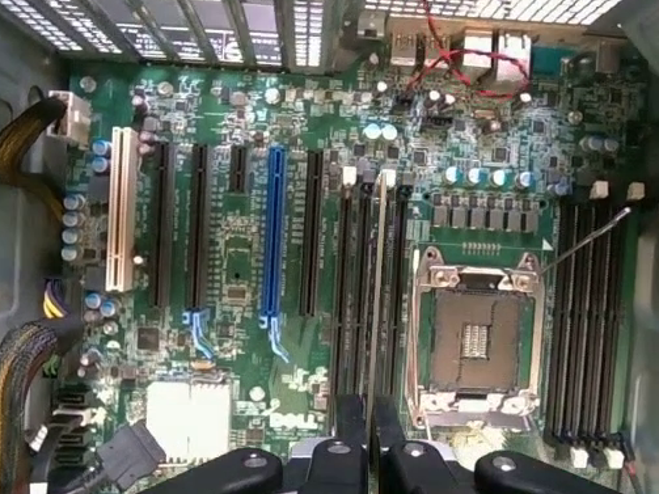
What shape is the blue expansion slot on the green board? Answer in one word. Rectangular
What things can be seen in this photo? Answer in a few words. Motherboard, processor socket, expansion slots, memory slots, cables, black gripper
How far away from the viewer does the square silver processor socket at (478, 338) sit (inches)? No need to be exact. 11
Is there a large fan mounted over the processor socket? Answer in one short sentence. No, the processor socket is uncovered.
